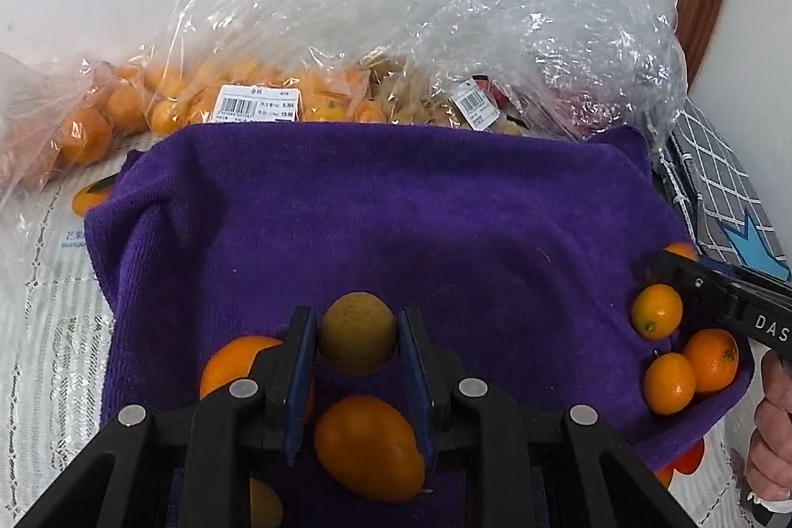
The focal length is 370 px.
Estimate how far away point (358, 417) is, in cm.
10.5
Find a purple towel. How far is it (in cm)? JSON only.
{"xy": [518, 244], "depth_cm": 20.3}
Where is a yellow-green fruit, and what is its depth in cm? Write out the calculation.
Pixel: (357, 331)
Edges: (329, 363), (386, 306)
Size in the image = sqrt((386 - 329)**2 + (363 - 306)**2) = 81 px
Real size ~ 2.6 cm
Distance from the camera = focal length * real size / size in the image = 370 * 2.6 / 81 = 11.9 cm
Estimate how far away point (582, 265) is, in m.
0.193
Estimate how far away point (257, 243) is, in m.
0.182
